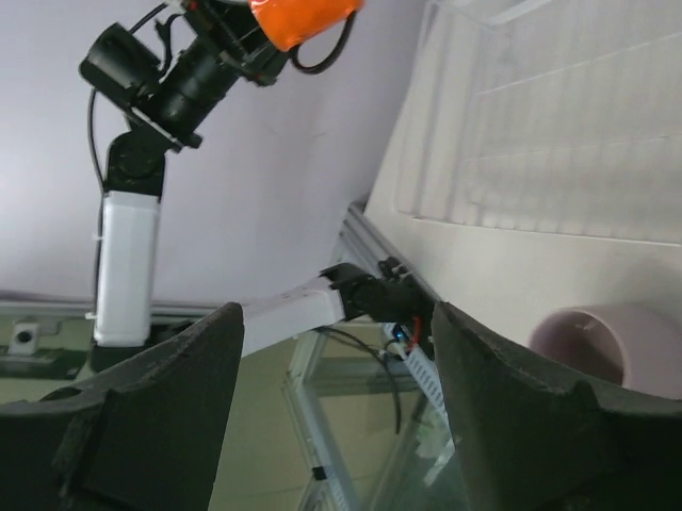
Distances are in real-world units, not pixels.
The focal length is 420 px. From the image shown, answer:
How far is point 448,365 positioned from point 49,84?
0.731m

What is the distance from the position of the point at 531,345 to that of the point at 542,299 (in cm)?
11.2

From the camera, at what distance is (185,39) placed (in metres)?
0.642

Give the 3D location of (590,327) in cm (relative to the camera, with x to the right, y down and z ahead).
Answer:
(22.5, 6.6, 37.7)

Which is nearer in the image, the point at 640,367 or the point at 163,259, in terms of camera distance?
the point at 640,367

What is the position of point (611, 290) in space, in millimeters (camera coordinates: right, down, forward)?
(258, 34, 398)

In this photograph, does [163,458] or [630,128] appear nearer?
[163,458]

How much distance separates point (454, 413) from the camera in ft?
0.393

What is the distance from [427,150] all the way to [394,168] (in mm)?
99

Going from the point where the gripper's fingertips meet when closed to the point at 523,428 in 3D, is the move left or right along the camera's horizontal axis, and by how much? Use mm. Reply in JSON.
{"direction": "right", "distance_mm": 35}

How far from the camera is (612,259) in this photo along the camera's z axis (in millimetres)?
400

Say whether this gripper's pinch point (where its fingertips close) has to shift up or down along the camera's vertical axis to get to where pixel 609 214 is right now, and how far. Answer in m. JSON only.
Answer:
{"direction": "up", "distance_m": 0.057}

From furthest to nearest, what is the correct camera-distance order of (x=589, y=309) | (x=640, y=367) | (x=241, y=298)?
(x=241, y=298) → (x=589, y=309) → (x=640, y=367)

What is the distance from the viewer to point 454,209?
608mm

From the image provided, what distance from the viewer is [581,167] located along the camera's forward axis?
438 millimetres

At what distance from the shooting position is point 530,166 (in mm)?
496

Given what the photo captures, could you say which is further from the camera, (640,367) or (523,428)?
(640,367)

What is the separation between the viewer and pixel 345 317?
58.8 cm

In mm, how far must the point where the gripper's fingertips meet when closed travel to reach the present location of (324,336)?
864

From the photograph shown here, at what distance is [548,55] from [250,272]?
26.13 inches

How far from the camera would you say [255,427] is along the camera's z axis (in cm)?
125.9

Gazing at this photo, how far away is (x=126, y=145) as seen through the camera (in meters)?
0.426

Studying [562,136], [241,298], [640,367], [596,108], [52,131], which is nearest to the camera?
[640,367]

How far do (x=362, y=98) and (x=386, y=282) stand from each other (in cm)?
38.1

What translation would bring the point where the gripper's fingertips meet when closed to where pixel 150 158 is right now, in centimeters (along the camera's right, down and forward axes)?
(-20.4, -12.0, 29.0)

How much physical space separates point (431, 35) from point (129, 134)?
501mm

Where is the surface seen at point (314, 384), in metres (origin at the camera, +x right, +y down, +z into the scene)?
(-0.075, 0.330, 1.059)
